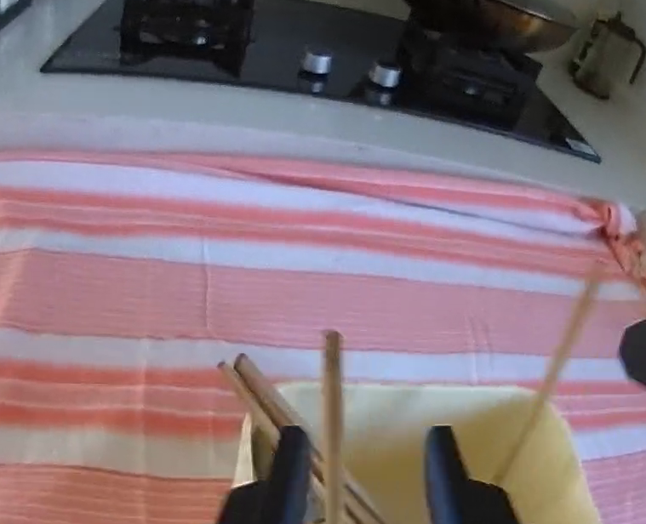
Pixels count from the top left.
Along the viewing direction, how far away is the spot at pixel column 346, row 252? Its depth is about 0.476 meters.
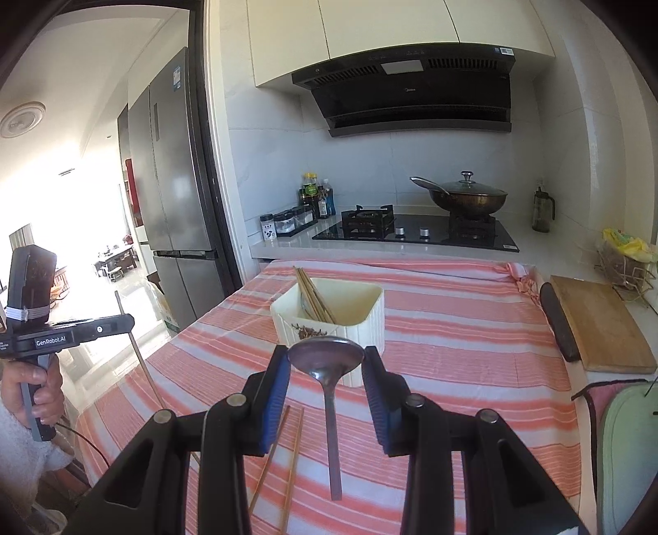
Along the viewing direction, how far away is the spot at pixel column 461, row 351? Its depth is about 0.393 meters.
